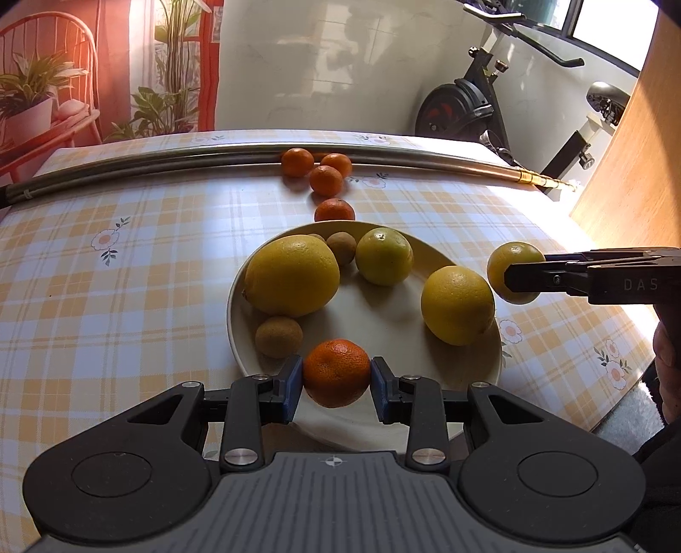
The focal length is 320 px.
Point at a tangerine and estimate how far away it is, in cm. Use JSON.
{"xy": [336, 371], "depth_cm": 13.9}
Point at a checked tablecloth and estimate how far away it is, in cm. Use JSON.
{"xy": [128, 277], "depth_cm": 22.7}
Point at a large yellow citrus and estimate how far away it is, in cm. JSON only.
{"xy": [293, 275], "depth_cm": 19.6}
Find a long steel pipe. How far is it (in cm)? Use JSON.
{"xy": [170, 160], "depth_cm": 32.7}
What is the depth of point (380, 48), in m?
1.185
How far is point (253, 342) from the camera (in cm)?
19.4
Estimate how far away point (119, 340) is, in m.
0.189
